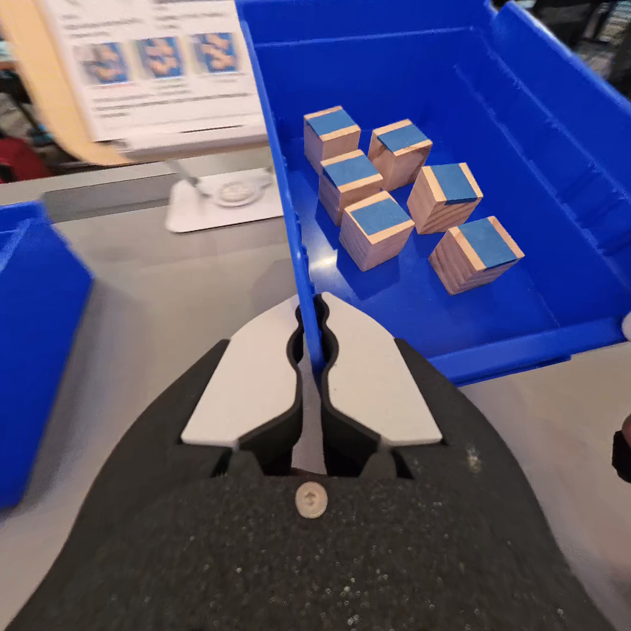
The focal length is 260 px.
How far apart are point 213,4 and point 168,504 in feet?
1.386

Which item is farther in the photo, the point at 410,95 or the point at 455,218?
the point at 410,95

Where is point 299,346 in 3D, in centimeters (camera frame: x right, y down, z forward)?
(-0.6, 1.2, 10.2)

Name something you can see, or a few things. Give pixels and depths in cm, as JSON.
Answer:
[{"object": "printed sheet", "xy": [163, 68], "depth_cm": 28.1}, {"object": "grey table", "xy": [153, 290], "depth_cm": 34.3}, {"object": "white stand", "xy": [222, 201], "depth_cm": 44.6}, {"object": "blue bin", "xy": [444, 85], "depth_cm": 26.5}]

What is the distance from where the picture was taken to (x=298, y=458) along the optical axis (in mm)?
222

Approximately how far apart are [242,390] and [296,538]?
0.128ft

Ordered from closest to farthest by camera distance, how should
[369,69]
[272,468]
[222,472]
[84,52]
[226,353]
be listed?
[222,472] → [226,353] → [272,468] → [369,69] → [84,52]

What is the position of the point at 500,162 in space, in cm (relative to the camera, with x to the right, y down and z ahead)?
(15.7, -12.9, 22.4)

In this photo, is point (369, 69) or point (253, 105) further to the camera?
point (253, 105)

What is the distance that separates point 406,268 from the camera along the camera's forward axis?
0.728ft

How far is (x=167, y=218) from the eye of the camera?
43.8cm

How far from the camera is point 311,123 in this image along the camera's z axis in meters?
0.232

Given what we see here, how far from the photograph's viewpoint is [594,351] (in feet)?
0.874

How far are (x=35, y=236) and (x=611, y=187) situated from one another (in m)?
0.476

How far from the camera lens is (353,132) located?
22.9 cm

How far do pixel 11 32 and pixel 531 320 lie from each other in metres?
0.540

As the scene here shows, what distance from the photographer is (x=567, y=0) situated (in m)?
1.759

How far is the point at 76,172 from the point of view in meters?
2.134
